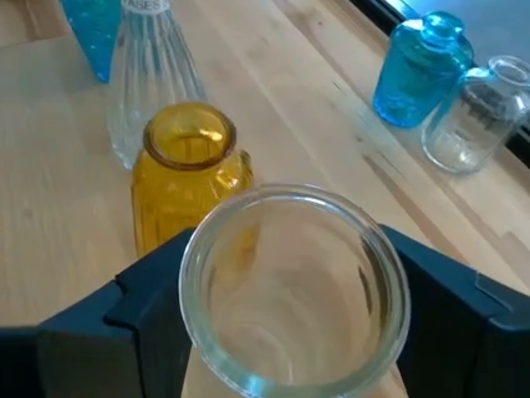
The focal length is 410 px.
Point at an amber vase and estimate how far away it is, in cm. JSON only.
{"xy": [192, 169], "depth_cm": 15.2}
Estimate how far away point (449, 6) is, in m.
2.243
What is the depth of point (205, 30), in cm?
45.4
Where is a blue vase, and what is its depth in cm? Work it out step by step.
Position in the image: (429, 56)
Endpoints: (390, 44), (448, 91)
Size in the image = √((448 − 390)² + (91 − 44)²) = 75 px
True size ≈ 6.4 cm
Distance = focal length × true size ÷ size in the image = 410 × 6.4 ÷ 75 = 35.0 cm
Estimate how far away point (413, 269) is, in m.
0.079
